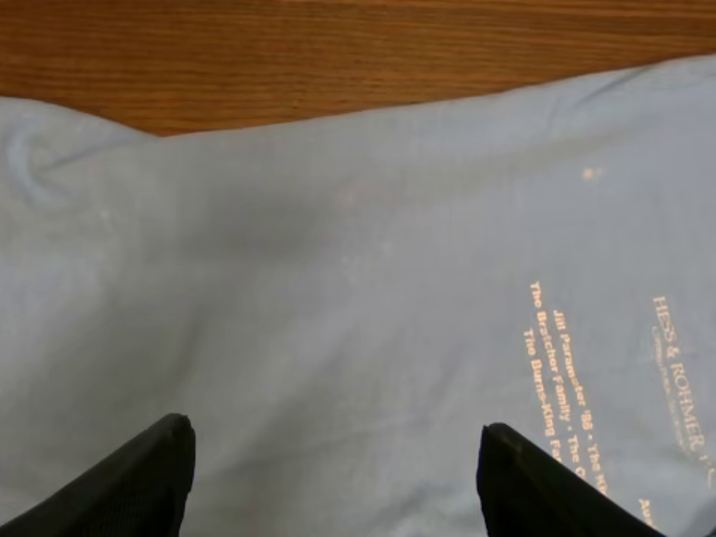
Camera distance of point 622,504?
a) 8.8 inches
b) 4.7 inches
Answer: a
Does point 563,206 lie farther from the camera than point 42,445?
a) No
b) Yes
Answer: b
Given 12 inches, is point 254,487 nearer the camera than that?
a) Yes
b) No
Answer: a
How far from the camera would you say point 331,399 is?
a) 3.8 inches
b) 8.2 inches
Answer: b
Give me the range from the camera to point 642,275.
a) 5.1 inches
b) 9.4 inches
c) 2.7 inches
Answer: b
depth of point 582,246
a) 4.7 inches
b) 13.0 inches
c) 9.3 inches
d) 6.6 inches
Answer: c
